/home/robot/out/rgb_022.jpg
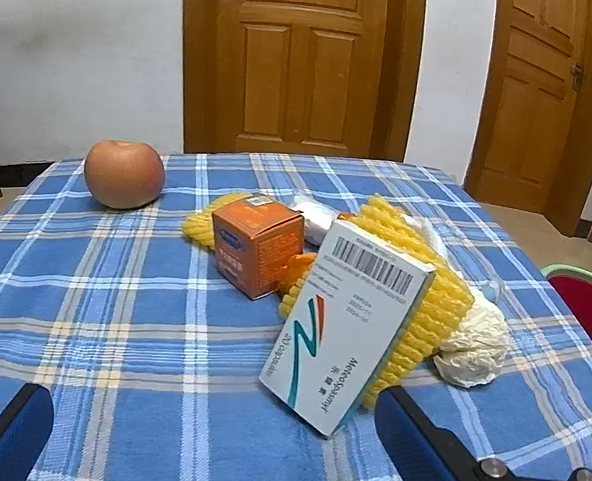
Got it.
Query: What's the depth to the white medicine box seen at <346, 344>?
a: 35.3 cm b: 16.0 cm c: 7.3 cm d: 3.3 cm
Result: b
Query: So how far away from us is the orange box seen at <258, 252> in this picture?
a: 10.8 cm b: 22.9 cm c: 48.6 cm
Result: b
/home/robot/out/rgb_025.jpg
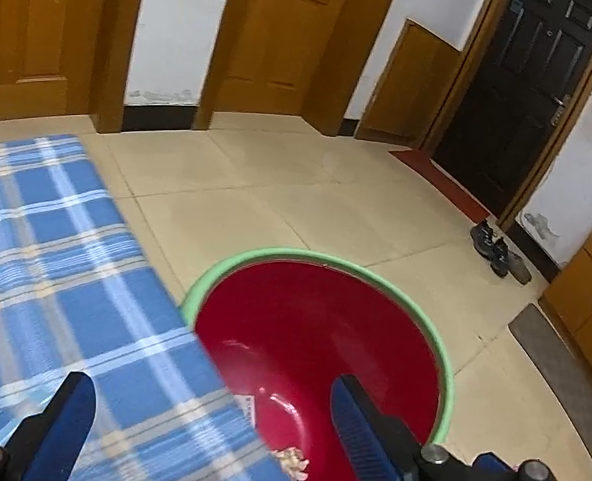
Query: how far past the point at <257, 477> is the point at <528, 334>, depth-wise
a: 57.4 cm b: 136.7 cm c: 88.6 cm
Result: b
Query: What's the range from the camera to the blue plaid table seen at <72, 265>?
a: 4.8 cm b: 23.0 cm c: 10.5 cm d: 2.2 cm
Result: b
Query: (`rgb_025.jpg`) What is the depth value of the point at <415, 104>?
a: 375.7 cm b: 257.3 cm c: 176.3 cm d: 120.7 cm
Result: b
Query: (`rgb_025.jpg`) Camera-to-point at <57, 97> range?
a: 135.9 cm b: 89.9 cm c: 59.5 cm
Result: a
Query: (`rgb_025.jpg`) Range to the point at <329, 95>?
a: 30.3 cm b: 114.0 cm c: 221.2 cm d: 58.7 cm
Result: c
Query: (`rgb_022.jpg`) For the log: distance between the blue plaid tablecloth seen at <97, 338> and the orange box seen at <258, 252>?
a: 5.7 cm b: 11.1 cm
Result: b
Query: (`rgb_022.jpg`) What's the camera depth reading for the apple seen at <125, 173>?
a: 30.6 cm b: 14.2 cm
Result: a
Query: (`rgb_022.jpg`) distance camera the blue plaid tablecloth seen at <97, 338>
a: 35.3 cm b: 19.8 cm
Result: b
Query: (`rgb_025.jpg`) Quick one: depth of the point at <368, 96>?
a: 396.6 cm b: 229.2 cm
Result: b
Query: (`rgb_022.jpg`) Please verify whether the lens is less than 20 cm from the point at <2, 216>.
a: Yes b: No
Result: b
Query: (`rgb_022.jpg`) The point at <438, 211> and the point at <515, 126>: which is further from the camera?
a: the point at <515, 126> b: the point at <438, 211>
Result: a
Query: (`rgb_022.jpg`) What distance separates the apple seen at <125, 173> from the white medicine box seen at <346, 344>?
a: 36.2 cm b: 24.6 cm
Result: b
